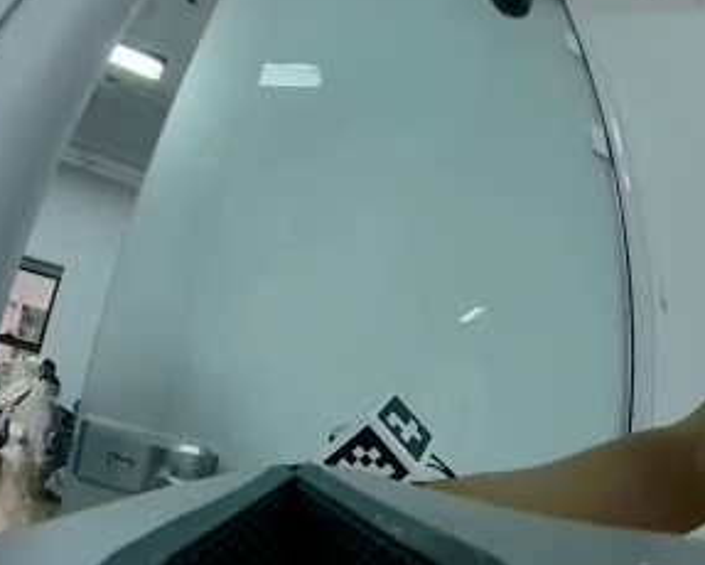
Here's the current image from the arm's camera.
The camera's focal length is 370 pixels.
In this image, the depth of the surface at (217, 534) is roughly 6.9 centimetres.
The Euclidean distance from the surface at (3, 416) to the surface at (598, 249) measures 311.9 centimetres.
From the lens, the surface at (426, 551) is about 6.5 centimetres away.
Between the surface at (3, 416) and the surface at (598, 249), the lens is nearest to the surface at (598, 249).
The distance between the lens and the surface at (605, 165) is 81.9 centimetres.
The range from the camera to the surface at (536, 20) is 91.7 centimetres.
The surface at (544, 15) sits 95.7 centimetres from the camera.
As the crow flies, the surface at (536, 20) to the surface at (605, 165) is 47.7 centimetres.
